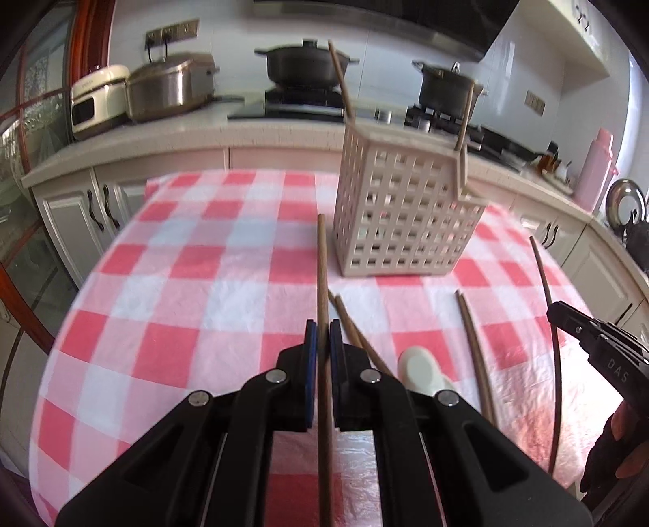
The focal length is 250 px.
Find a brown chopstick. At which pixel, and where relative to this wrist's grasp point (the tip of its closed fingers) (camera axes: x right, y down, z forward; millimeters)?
(322, 260), offset (0, -39, 34)

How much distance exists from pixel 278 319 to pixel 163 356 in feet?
0.36

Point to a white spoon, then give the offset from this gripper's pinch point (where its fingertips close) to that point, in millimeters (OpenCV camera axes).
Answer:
[421,369], offset (75, 44, 40)

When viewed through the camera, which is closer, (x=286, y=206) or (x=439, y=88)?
(x=286, y=206)

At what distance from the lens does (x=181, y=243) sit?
0.28 metres

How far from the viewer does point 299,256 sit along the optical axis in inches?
11.04

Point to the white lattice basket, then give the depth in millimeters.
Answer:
(405, 219), 218 millimeters

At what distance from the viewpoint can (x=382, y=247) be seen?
0.24m

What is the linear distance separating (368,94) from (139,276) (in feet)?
3.32

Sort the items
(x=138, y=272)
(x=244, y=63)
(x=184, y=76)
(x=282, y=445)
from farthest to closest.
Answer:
(x=244, y=63) > (x=184, y=76) > (x=138, y=272) > (x=282, y=445)

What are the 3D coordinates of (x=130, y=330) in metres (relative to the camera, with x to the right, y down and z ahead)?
(-0.181, 0.060, 0.177)

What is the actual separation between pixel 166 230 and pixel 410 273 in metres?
0.32

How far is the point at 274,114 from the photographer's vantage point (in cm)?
47.1

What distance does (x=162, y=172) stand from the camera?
0.43 metres

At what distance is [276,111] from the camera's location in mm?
505

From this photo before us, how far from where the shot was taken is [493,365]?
19.3 centimetres

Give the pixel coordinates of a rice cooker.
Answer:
[97,100]

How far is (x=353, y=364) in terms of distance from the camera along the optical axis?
83 millimetres

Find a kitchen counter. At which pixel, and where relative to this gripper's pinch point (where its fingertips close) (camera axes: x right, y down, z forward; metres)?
[202,134], offset (-0.226, -0.281, 0.249)

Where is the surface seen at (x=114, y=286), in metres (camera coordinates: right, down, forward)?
(-0.235, 0.023, 0.209)

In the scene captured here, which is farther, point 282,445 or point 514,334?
point 514,334

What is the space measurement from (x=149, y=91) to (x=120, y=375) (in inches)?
27.80
